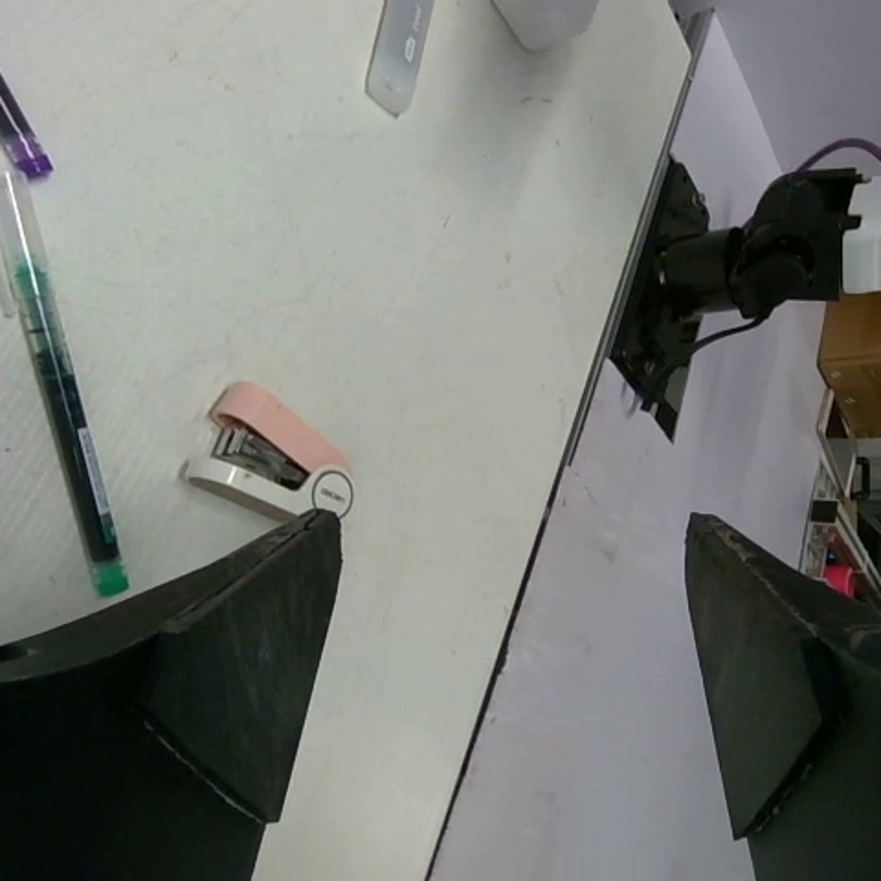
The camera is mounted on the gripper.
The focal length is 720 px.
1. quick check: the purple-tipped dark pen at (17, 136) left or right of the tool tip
left
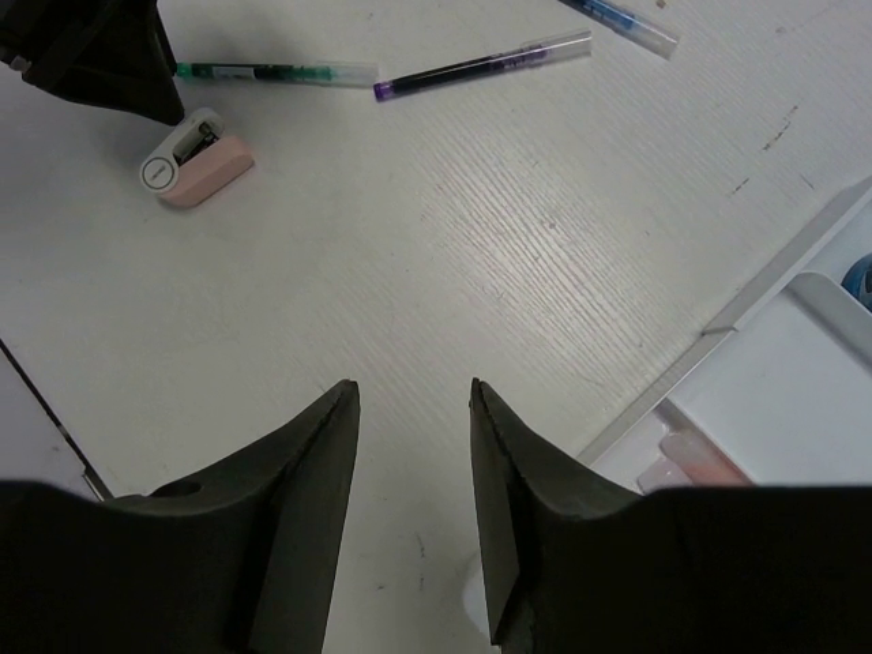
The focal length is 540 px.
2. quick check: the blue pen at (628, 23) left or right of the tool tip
right
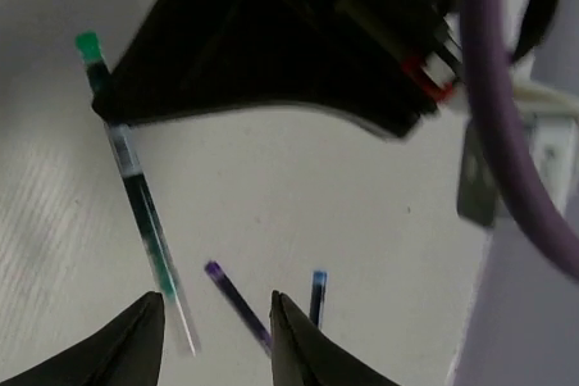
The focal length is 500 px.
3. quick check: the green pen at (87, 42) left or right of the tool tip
left
